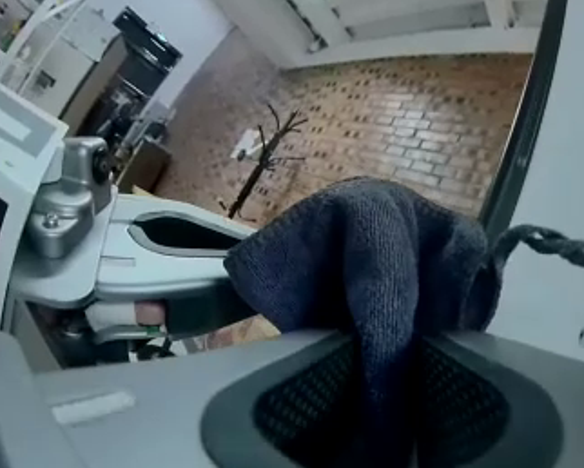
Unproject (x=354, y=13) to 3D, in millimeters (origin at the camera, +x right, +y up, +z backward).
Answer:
(384, 1779, -1772)

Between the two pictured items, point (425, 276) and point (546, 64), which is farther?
point (546, 64)

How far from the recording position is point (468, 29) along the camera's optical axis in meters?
1.110

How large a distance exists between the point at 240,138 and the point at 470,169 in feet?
6.879

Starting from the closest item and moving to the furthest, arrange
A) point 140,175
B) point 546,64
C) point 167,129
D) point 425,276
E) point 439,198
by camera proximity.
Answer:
1. point 425,276
2. point 546,64
3. point 439,198
4. point 140,175
5. point 167,129

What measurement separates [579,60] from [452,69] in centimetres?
140.7

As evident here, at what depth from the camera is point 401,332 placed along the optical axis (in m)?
0.092

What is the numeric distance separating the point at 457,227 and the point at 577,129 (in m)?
0.125

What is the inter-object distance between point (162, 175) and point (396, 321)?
4311mm

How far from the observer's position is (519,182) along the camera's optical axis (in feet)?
0.400

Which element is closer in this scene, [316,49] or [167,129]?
[316,49]

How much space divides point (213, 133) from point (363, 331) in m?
3.346

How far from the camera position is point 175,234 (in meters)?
0.164

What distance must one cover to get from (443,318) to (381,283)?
31 mm

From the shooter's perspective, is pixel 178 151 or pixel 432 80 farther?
pixel 178 151

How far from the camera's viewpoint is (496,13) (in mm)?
896

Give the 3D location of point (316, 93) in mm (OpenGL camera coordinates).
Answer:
(137, 1064, -1944)

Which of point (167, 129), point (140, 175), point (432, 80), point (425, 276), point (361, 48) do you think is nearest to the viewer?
point (425, 276)

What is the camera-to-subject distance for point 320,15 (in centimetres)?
190.0

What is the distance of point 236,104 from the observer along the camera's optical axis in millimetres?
2991

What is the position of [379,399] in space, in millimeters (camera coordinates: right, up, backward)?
(29, -65, -96)

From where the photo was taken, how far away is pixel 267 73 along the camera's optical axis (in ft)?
9.179

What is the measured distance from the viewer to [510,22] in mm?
934
